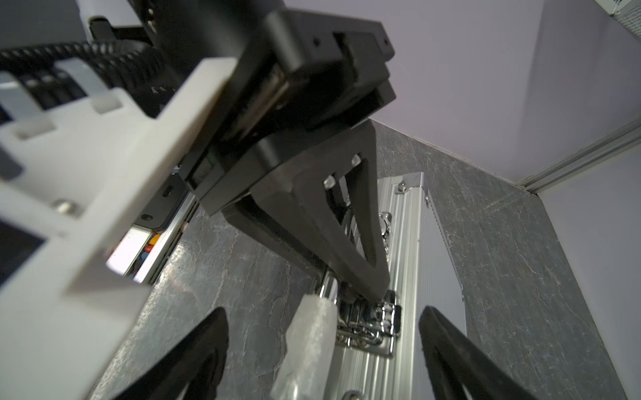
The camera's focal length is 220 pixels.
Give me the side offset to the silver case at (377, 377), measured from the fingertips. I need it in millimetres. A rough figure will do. right 25
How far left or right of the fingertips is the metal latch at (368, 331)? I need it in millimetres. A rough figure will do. right 22
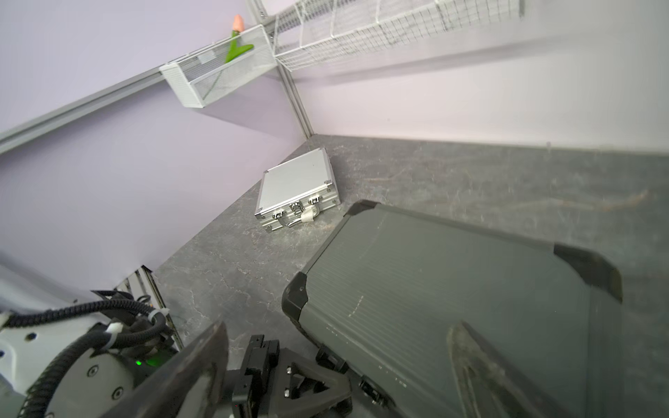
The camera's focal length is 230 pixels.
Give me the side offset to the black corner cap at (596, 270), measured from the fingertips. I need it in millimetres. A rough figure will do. right 241
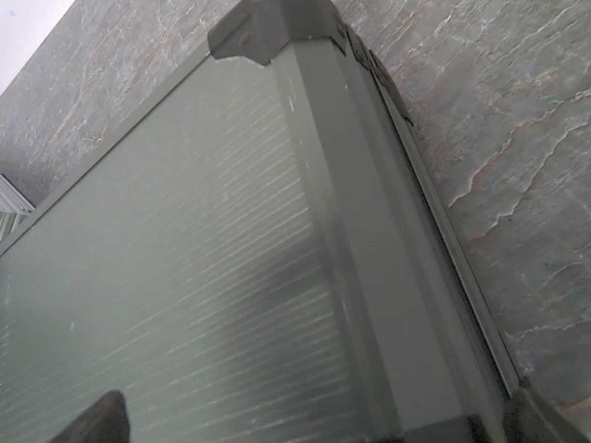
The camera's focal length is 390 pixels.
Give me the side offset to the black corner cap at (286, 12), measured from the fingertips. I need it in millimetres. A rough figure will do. left 12
